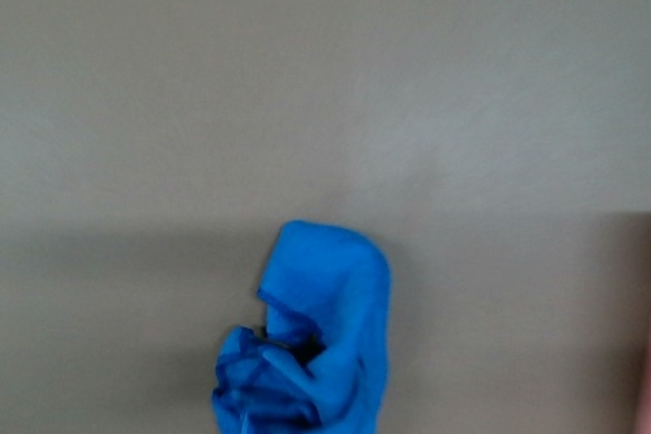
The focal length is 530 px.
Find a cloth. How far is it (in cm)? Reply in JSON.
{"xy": [298, 392], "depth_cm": 29.3}
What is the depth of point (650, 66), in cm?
29.7
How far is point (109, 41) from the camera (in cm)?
30.2
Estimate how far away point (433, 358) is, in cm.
32.6
